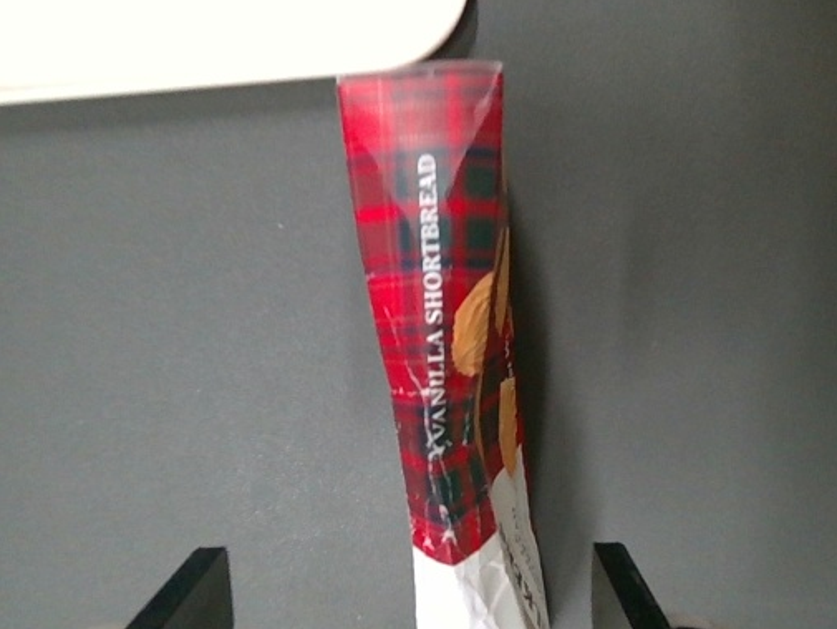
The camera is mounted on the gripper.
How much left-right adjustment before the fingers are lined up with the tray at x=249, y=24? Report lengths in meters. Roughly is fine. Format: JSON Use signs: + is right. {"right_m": -0.07}
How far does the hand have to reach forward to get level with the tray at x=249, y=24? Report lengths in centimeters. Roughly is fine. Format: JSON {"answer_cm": 11}
